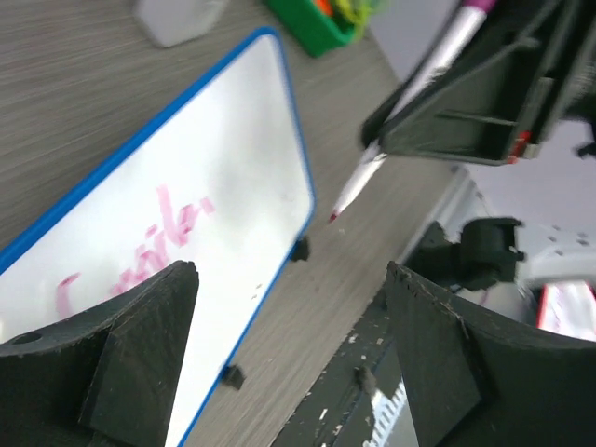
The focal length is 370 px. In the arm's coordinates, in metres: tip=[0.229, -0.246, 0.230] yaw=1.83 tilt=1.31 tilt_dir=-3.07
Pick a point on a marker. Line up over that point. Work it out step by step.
Marker: pixel (470, 16)
Spot straight below the gripper: (143, 321)
Offset right in the image ~ 0.065 m
Offset up in the image ~ 0.130 m
Image right, in the arm's axes = (cos(yaw), sin(yaw)) = (cos(1.83), sin(1.83)) = (-0.256, 0.967)
Image up, in the arm's axes = (-sin(yaw), cos(yaw)) = (-0.967, -0.256)
Move = offset right * image right + offset up * image up = 0.065 * (-0.256, 0.967) + 0.130 * (-0.967, -0.256) = (-0.142, 0.030) m
New position = tip + move = (0.229, -0.246) + (-0.142, 0.030) = (0.087, -0.216) m
Length of the move = sqrt((-0.142)**2 + 0.030**2) = 0.145 m
Lined up to begin with (within 0.02 m)? 0.145 >= 0.02, so no
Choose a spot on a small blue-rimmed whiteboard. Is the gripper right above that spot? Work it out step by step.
Small blue-rimmed whiteboard: pixel (209, 186)
Spot straight below the gripper: (143, 321)
Offset right in the image ~ 0.002 m
Offset up in the image ~ 0.082 m
Image right, in the arm's axes = (cos(yaw), sin(yaw)) = (cos(1.83), sin(1.83)) = (-0.256, 0.967)
Image up, in the arm's axes = (-sin(yaw), cos(yaw)) = (-0.967, -0.256)
Move = offset right * image right + offset up * image up = 0.002 * (-0.256, 0.967) + 0.082 * (-0.967, -0.256) = (-0.080, -0.019) m
New position = tip + move = (0.229, -0.246) + (-0.080, -0.019) = (0.149, -0.265) m
Length of the move = sqrt((-0.080)**2 + (-0.019)**2) = 0.082 m
Lined up (within 0.02 m)? 0.082 >= 0.02, so no
